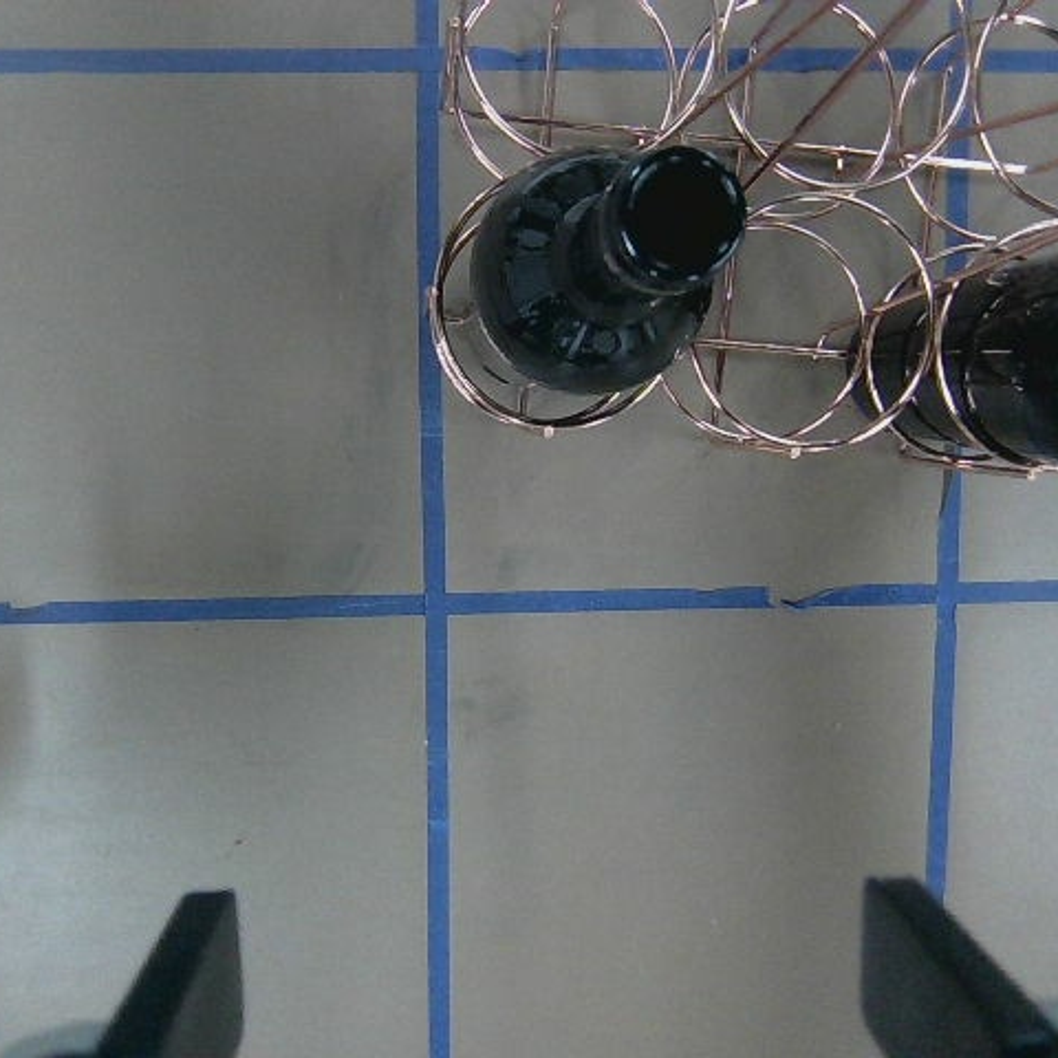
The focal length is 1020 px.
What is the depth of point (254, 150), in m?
0.438
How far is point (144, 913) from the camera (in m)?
0.471
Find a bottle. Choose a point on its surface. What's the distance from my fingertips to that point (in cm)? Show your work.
Where the fingertips would meet: at (544, 904), depth ≈ 16.0 cm
Bottle: at (602, 247), depth ≈ 21.5 cm
Ahead = object depth − fingertip depth = 21.5 − 16.0 = 5.5 cm
Right of the fingertips ≈ 1.6 cm
Down from the fingertips ≈ -11.8 cm
Distance = √(ahead² + right² + down²) = √(5.5² + 1.6² + (-11.8)²) = 13.1 cm
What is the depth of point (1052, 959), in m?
0.492
